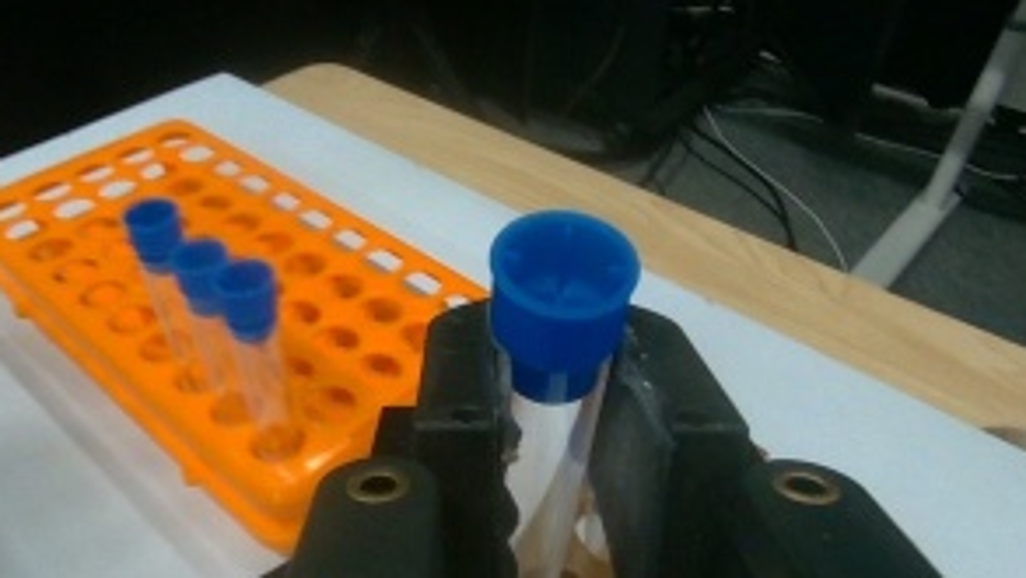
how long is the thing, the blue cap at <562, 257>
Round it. Around 2cm
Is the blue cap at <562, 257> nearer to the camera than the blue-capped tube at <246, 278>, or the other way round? The blue cap
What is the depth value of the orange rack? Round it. Around 31cm
